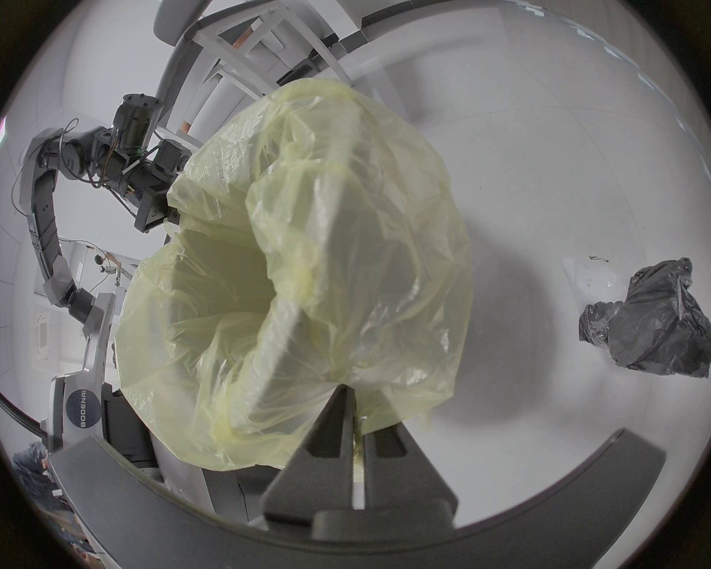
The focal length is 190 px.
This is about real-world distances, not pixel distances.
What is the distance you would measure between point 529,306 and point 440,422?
0.605ft

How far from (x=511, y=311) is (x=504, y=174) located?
0.654 ft

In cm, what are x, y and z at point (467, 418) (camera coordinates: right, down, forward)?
(14.2, 16.7, 18.9)

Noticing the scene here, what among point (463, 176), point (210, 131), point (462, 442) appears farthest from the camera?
point (210, 131)

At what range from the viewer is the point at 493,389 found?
18.2cm

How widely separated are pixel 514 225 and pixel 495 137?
17.0 centimetres

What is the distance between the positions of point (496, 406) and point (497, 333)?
92 millimetres

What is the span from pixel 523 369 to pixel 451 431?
120 mm

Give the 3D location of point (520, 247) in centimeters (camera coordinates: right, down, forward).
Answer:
(21.1, -4.8, 19.3)

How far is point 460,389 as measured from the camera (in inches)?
8.03

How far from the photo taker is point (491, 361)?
7.53 inches

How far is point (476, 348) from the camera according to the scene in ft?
0.669

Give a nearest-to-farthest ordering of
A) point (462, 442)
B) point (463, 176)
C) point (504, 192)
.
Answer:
point (462, 442)
point (504, 192)
point (463, 176)

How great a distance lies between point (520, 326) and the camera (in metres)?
0.180

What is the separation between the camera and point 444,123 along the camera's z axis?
11.01 inches

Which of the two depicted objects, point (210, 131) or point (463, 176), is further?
point (210, 131)

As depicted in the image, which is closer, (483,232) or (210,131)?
(483,232)

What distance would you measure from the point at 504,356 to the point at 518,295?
0.075m

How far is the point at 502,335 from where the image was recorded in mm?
190

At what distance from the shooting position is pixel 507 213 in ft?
0.680

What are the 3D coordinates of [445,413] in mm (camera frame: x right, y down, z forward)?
(118, 165, 205)

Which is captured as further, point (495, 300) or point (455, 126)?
point (455, 126)

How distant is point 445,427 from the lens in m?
0.199
